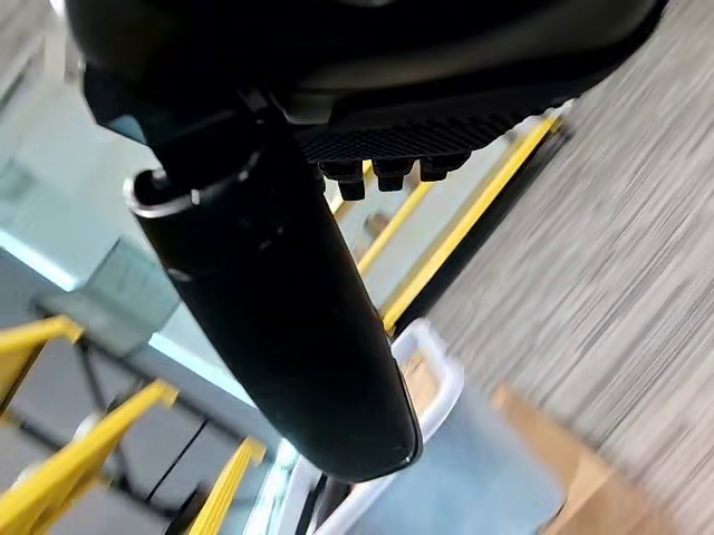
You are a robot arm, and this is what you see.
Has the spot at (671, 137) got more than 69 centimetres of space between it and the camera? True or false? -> true
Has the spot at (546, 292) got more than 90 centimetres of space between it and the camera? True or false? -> true
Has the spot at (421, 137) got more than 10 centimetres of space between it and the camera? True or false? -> false
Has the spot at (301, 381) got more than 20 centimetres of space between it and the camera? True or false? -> false
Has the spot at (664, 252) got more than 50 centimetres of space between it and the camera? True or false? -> true
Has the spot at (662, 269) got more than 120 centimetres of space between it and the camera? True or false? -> false
